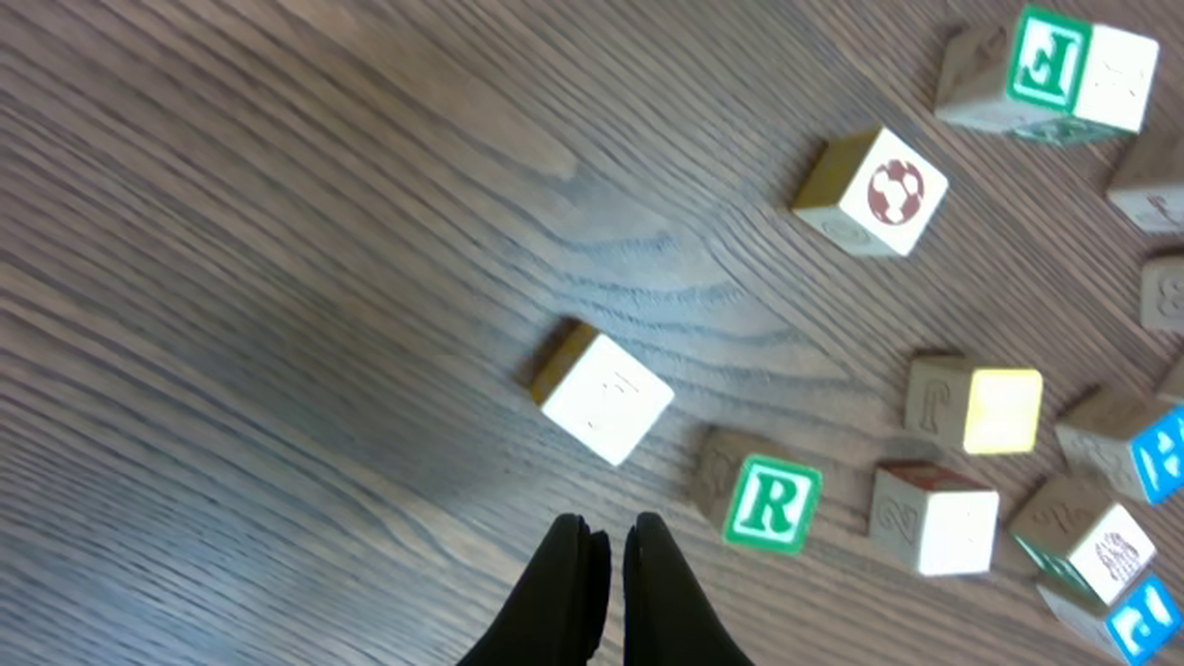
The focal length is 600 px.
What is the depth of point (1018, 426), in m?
0.211
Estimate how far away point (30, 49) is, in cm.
16.1
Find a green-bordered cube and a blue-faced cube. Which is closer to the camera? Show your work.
Green-bordered cube: at (1046, 74), depth ~ 19.6 cm
Blue-faced cube: at (1120, 435), depth ~ 23.0 cm
Comparison: 19.6 < 23.0
Closer: green-bordered cube
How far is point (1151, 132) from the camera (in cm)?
24.0
